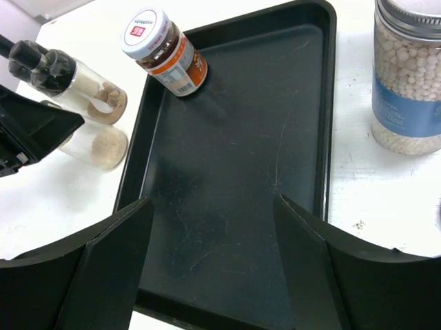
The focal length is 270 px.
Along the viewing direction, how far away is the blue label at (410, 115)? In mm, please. 163 mm.
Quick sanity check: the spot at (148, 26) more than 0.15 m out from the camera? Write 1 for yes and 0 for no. 1
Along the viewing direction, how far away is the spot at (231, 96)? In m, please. 0.323 m.
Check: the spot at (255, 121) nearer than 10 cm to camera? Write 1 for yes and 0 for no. 0
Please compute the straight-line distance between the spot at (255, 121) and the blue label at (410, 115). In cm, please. 15.6 cm.
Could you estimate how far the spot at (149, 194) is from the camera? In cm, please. 33.6 cm.
